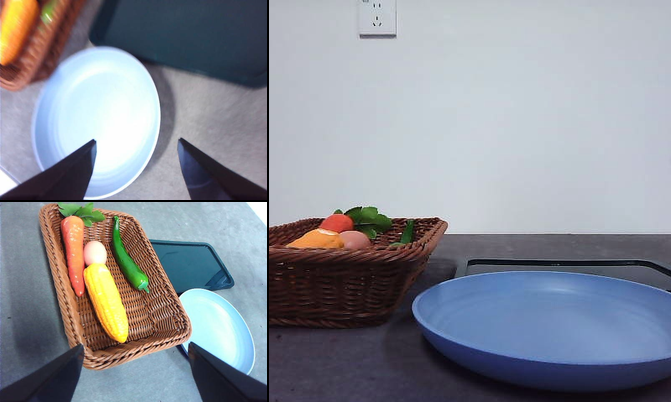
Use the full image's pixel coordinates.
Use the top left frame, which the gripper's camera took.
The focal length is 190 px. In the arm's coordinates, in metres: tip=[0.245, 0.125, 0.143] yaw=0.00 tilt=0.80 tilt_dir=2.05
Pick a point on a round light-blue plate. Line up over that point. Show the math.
Round light-blue plate: at (62, 108)
Going straight down, the gripper lands at: (178, 152)
Error right in the image ≈ -0.181 m
Error up in the image ≈ 0.070 m
Image right, in the arm's axes = (cos(yaw), sin(yaw)) = (cos(0.00), sin(0.00)) = (1.000, 0.000)
Image up, in the arm's axes = (-sin(yaw), cos(yaw)) = (0.000, 1.000)
Move = error right × image right + error up × image up = -0.181 × (1.000, 0.000) + 0.070 × (0.000, 1.000) = (-0.181, 0.070) m
New position = tip + move = (0.245, 0.125) + (-0.181, 0.070) = (0.064, 0.195) m
Distance to move = √((-0.181)² + 0.070²) = 0.194 m
Lined up before the move (within 0.02 m)? 0.194 ≥ 0.02, so no
